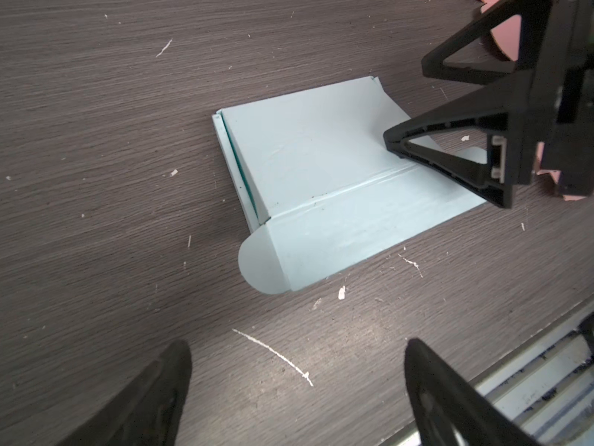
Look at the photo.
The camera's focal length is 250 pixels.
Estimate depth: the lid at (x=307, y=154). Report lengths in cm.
17.7 cm or so.

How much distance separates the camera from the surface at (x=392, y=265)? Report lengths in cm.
That's 24.5 cm.

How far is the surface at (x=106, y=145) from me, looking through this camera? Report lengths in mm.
I'd estimate 204 mm.

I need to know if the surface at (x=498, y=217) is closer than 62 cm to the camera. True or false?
true

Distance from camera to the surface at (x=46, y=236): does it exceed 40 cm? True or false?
false

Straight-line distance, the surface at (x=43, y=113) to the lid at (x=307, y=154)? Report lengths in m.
Estimated: 0.218 m.

